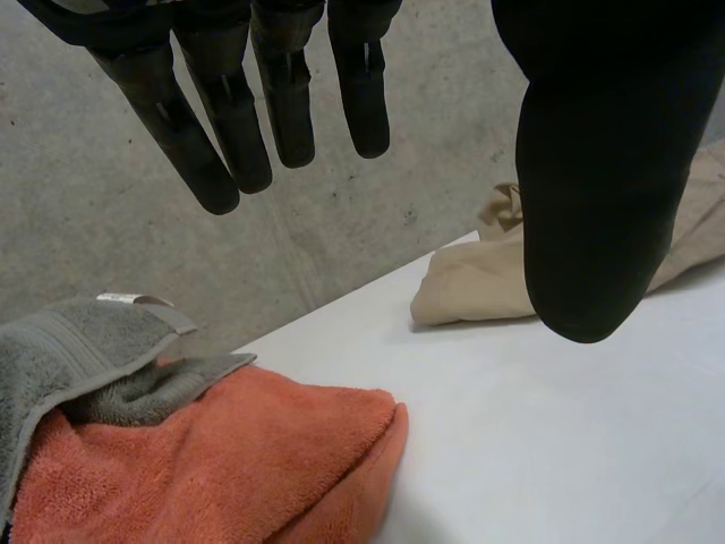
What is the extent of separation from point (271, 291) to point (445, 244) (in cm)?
31.8

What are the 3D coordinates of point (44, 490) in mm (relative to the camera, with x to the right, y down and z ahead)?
(-171, 115, 237)

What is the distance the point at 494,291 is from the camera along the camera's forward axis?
435mm

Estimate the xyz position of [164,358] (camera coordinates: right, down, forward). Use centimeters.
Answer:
(-16.5, 6.9, 36.9)

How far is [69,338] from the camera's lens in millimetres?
298

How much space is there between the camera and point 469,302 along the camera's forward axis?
1.442 feet

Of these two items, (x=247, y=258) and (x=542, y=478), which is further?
(x=247, y=258)

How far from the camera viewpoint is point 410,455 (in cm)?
29.4

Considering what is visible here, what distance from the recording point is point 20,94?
507mm

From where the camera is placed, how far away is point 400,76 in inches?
27.95

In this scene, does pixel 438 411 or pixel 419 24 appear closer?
pixel 438 411

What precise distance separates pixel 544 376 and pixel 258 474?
8.32 inches

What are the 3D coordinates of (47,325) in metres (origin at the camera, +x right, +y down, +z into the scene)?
(-0.215, 0.034, 0.299)

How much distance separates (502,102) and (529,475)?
711 millimetres

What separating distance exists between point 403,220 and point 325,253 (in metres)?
0.15

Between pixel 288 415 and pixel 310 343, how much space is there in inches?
9.41

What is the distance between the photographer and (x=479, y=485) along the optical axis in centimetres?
25.4

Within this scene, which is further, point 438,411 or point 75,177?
point 75,177

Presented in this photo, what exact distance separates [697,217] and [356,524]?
374mm

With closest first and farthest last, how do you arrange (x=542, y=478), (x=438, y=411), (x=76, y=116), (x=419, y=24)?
1. (x=542, y=478)
2. (x=438, y=411)
3. (x=76, y=116)
4. (x=419, y=24)

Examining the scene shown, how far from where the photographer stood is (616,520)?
0.690ft

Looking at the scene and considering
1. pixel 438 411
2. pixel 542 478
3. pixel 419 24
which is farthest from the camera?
pixel 419 24

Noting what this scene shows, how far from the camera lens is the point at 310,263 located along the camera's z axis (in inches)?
26.94
